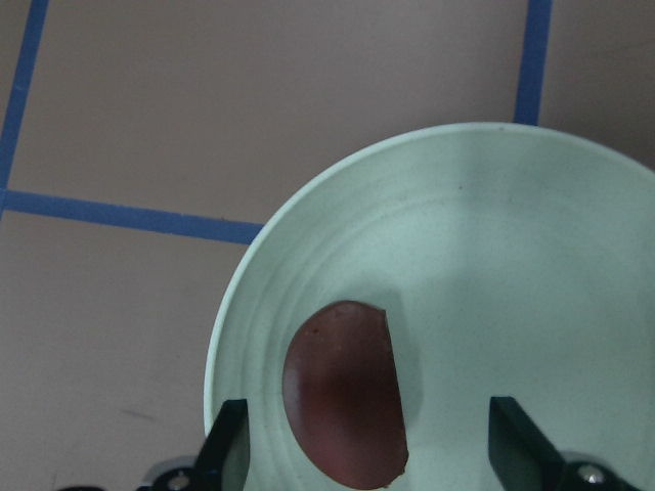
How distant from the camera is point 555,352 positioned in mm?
182

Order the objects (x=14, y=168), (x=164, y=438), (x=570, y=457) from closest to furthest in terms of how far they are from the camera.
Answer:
(x=570, y=457), (x=164, y=438), (x=14, y=168)

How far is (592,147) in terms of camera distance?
163 mm

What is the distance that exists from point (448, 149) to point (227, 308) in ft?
0.332

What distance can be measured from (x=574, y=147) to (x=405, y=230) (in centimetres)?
6.7

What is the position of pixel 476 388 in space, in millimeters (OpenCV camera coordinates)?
(56, 56, 185)

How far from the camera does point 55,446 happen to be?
210 millimetres

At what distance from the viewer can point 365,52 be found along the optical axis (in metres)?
0.208

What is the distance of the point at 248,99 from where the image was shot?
21.4cm

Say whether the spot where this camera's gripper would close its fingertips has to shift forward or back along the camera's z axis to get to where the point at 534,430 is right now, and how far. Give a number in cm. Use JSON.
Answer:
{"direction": "back", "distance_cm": 3.4}

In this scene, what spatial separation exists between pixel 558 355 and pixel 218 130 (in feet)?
0.559

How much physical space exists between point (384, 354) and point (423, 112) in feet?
0.347

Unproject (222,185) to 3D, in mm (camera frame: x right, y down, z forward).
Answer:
(-49, -26, 211)

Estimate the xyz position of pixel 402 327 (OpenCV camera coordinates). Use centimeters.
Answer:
(2.8, 3.3, 19.0)

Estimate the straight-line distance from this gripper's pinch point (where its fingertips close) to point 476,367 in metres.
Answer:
0.052

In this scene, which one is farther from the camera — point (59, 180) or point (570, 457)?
point (59, 180)

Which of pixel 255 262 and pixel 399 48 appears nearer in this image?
pixel 255 262

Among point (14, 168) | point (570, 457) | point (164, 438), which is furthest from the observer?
point (14, 168)

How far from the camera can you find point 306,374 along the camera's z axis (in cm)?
15.7

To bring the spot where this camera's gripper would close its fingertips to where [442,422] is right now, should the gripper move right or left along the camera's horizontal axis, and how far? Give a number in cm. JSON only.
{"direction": "right", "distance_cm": 3.1}

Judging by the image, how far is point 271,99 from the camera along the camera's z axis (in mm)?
212

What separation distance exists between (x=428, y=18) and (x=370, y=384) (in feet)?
0.510

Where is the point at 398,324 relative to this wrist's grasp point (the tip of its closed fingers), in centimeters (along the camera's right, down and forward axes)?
(1.5, -2.6, 3.0)

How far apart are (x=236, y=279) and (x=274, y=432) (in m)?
0.063

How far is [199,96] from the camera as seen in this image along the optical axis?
0.713ft

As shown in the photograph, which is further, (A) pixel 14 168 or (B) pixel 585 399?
(A) pixel 14 168

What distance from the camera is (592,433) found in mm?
177
